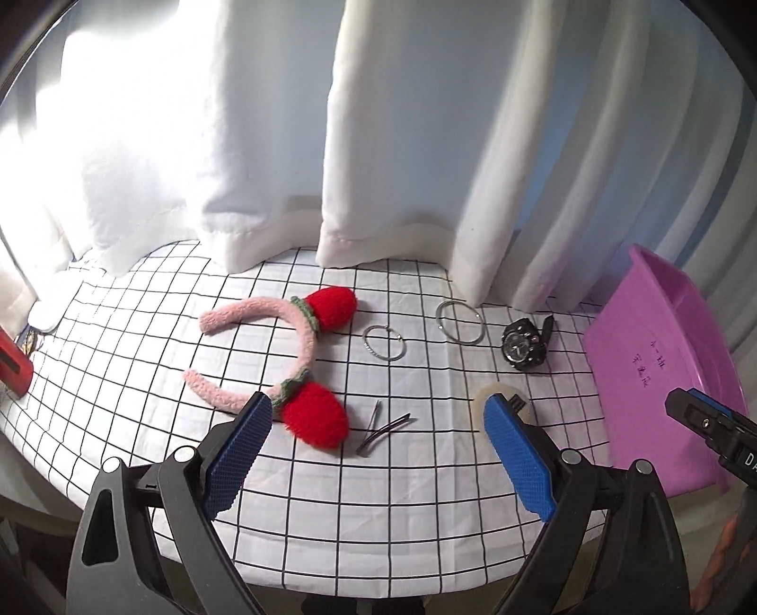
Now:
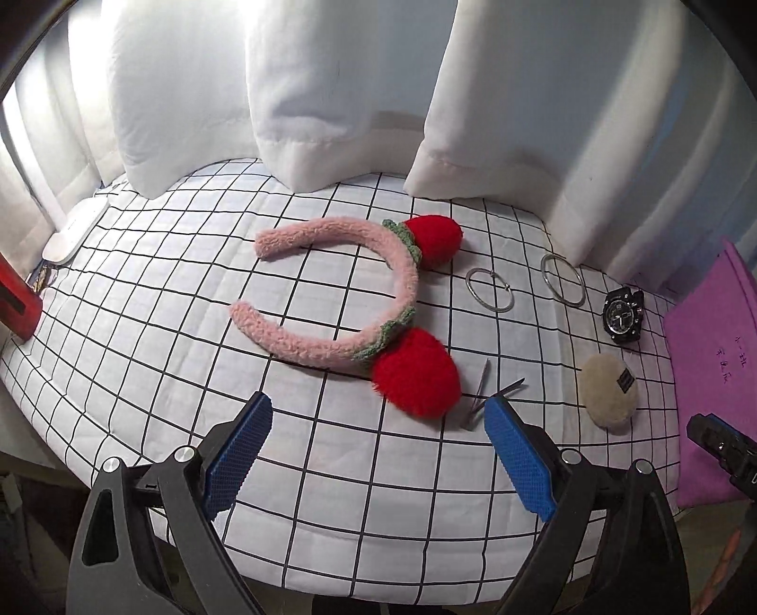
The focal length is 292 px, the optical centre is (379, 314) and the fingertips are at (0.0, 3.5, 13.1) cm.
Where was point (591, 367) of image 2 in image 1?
[485, 396]
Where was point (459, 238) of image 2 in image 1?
[353, 303]
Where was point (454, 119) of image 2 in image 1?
[340, 205]
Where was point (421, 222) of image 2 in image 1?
[319, 295]
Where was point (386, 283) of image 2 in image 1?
[296, 347]
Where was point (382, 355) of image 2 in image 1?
[287, 404]
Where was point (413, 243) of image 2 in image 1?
[312, 314]
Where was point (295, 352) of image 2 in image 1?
[228, 404]
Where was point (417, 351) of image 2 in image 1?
[310, 400]
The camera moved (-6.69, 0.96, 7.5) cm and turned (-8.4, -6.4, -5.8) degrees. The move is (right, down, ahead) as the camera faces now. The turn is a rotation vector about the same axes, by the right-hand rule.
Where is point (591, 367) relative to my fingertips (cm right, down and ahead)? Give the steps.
Match in image 1: (485, 396)
Lens distortion: too large to triangulate
Depth ~ 22.0 cm
Right of the camera ~ 20.1 cm
Down from the camera ~ 5.0 cm
From the fingertips = (right, down, depth) - fingertips = (20.1, 5.0, 22.0) - (0.0, 3.5, 13.1) = (20.1, 1.5, 8.9) cm
If I closed now, would that point be between the fingertips? no
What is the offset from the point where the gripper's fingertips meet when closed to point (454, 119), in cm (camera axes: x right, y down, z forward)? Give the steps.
Match in image 1: (340, 205)
Lens distortion: too large to triangulate
Depth ~ 23.1 cm
Right of the camera ~ 7.3 cm
Down from the camera ~ -19.0 cm
From the fingertips = (right, down, depth) - fingertips = (7.3, -19.0, 23.1) - (0.0, 3.5, 13.1) = (7.3, -22.5, 10.0) cm
If I closed now, would that point be between the fingertips? no
